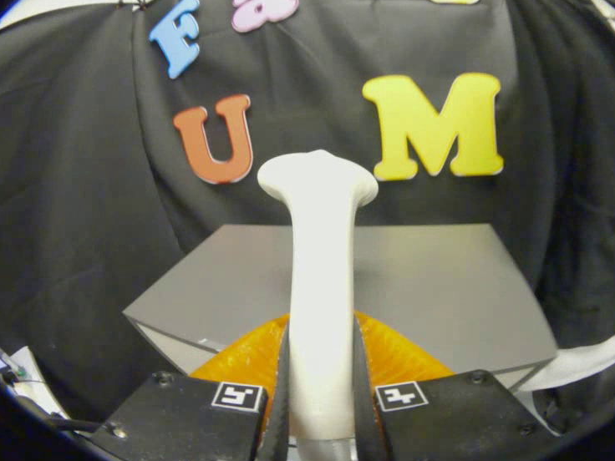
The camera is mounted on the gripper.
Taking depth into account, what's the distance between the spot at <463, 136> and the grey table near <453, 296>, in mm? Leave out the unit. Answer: 526
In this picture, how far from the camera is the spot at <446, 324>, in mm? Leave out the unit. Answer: 232
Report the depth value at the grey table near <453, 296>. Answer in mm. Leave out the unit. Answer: 266
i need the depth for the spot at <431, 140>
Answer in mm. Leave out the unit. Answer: 601
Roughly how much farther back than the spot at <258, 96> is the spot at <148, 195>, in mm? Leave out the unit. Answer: 164
